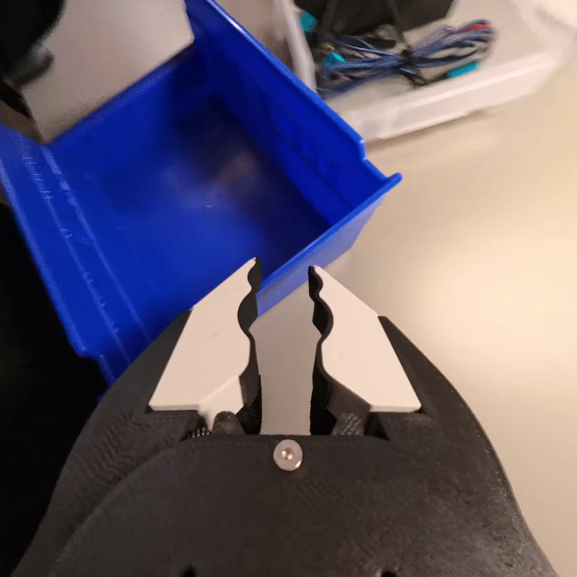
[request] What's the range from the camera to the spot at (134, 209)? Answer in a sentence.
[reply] The camera is separated from the spot at (134, 209) by 28.3 cm.
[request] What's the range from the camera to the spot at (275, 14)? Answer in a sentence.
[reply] The camera is separated from the spot at (275, 14) by 32.5 cm.
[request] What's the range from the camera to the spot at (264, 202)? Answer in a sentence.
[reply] The camera is separated from the spot at (264, 202) by 26.3 cm.
